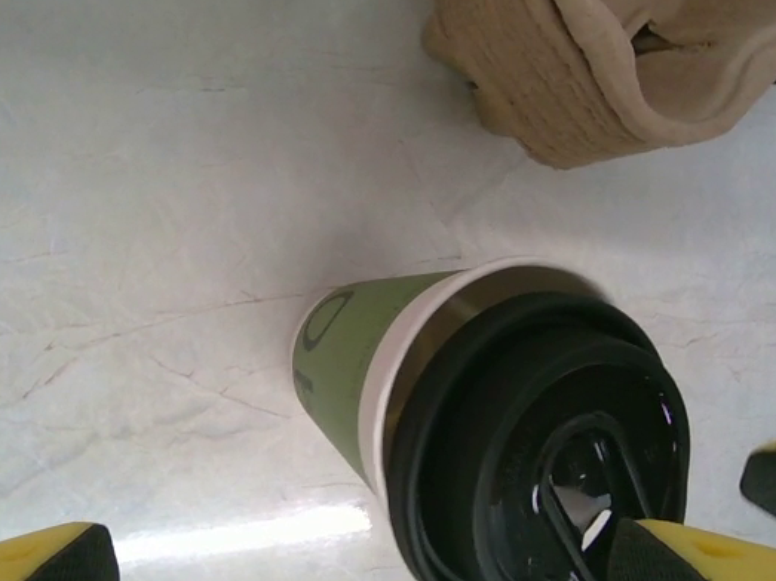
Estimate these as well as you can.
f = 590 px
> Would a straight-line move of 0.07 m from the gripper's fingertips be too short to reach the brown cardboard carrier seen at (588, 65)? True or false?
true
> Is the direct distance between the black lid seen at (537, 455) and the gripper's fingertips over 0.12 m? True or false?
false
